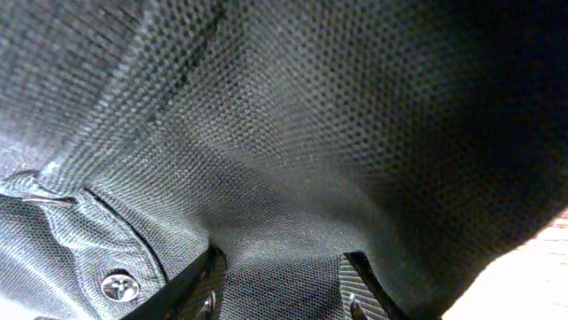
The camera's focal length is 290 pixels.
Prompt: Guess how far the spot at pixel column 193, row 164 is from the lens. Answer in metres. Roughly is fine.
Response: 0.08 metres

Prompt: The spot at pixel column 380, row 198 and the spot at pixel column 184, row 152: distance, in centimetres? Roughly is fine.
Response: 5 centimetres

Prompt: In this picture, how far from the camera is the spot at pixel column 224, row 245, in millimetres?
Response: 92 millimetres

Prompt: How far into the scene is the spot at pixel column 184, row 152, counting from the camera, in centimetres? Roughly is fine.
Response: 7 centimetres

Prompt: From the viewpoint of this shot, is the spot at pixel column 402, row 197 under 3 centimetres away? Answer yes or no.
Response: no

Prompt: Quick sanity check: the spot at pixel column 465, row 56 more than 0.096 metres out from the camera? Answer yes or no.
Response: no

